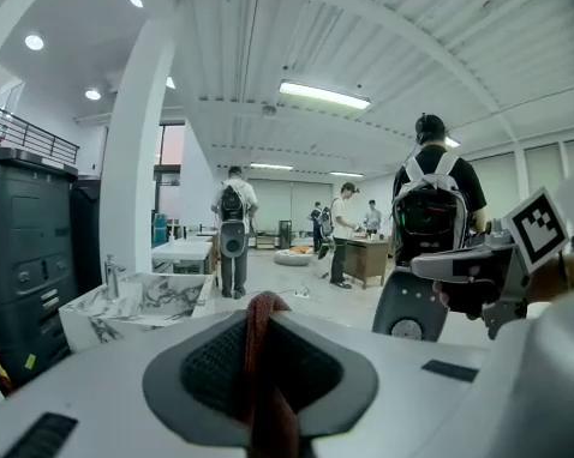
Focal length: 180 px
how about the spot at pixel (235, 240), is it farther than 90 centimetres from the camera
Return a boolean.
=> true
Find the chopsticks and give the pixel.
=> chopsticks not visible
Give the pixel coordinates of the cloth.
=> (261, 379)
